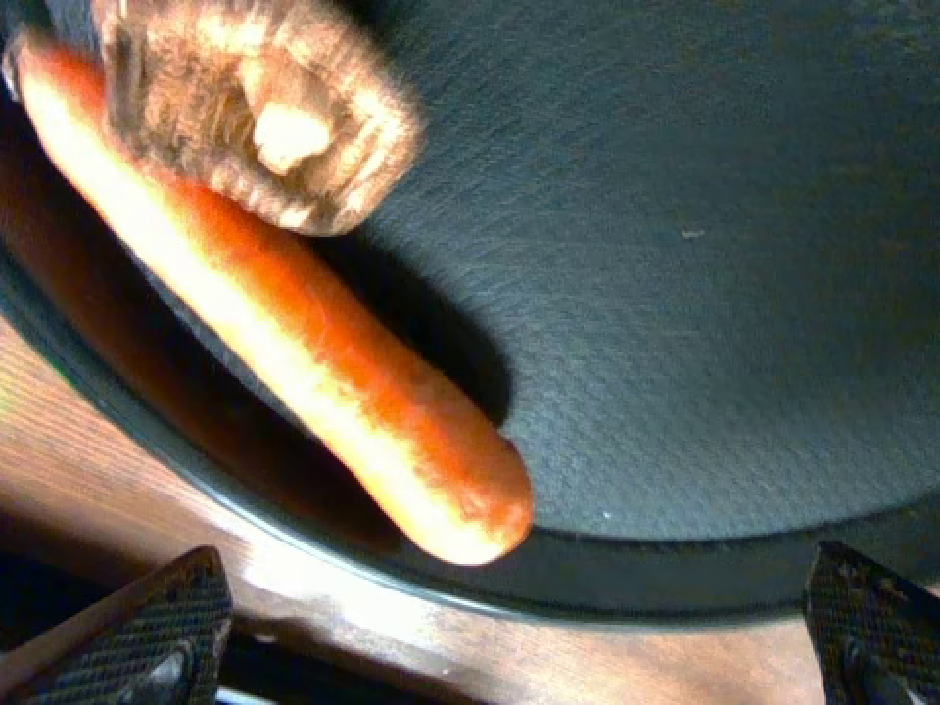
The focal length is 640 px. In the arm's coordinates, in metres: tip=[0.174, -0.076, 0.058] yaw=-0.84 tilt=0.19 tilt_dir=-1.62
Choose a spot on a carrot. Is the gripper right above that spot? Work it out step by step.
Carrot: pixel (427, 453)
Going straight down, the gripper lands at: (480, 332)
Gap right in the image ≈ -0.014 m
Gap up in the image ≈ -0.011 m
Image right, in the arm's axes = (cos(yaw), sin(yaw)) = (cos(-0.84), sin(-0.84)) = (0.667, -0.745)
Image up, in the arm's axes = (-sin(yaw), cos(yaw)) = (0.745, 0.667)
Move = gap right × image right + gap up × image up = -0.014 × (0.667, -0.745) + (-0.011) × (0.745, 0.667) = (-0.018, 0.003) m
Target = tip + move = (0.174, -0.076) + (-0.018, 0.003) = (0.156, -0.073) m
Distance to move = √((-0.018)² + 0.003²) = 0.018 m
Lined up (within 0.02 m)? 0.018 < 0.02, so yes
